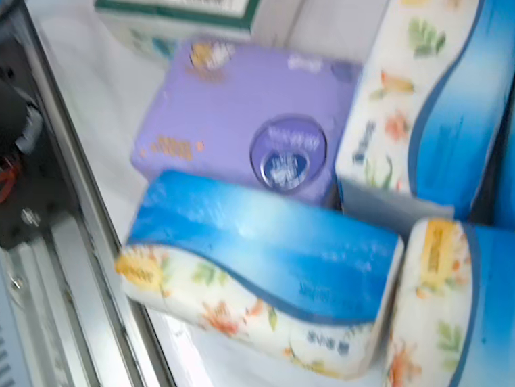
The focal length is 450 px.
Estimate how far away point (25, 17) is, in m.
0.439
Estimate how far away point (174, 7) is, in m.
0.327
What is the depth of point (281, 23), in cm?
34.5
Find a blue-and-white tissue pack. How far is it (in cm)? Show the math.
Pixel: (263, 268)
Edges: (132, 223), (386, 314)
Size in the image = √((386 - 132)² + (314 - 223)²) = 270 px
Physical size ≈ 13.5 cm
Depth = focal length · physical size / size in the image = 450 · 13.5 / 270 = 22.5 cm
